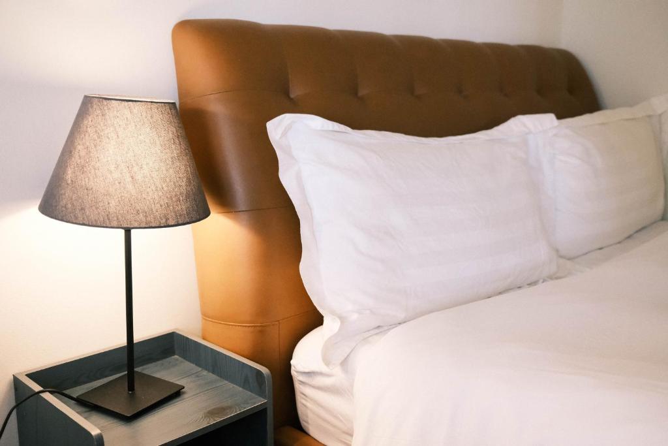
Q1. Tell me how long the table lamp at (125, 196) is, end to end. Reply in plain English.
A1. Tip to tip, the table lamp at (125, 196) measures about 0.51 m.

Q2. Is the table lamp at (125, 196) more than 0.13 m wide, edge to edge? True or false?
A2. true

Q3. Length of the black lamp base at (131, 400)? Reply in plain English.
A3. The object referred to as the black lamp base at (131, 400) is roughly 0.18 m long.

